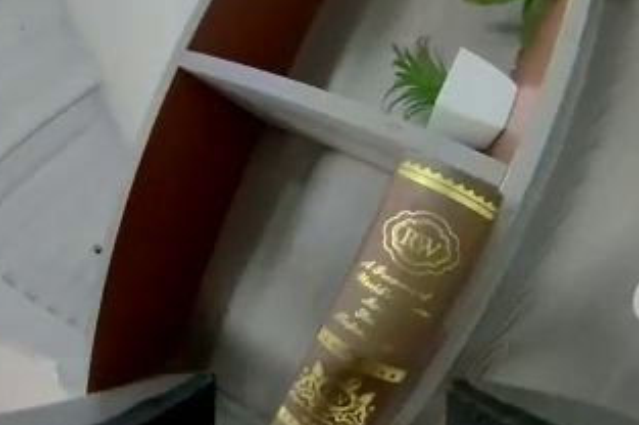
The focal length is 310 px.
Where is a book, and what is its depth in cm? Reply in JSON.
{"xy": [421, 248], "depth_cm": 11.6}
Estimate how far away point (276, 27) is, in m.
0.237
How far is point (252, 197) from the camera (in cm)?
30.6
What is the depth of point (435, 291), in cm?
11.7
